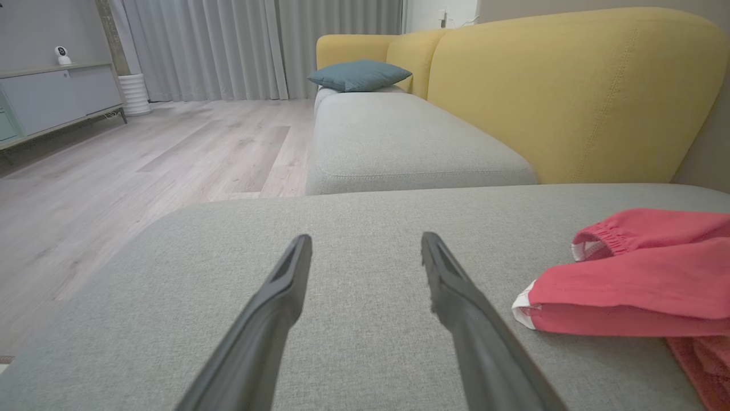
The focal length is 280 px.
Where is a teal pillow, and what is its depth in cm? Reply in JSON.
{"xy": [363, 75], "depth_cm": 157.3}
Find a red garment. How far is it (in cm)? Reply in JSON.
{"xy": [652, 291], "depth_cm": 18.0}
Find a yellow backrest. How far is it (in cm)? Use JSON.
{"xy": [586, 86], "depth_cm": 57.2}
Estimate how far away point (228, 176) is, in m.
1.406
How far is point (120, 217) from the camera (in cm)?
107.2
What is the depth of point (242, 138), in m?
1.964
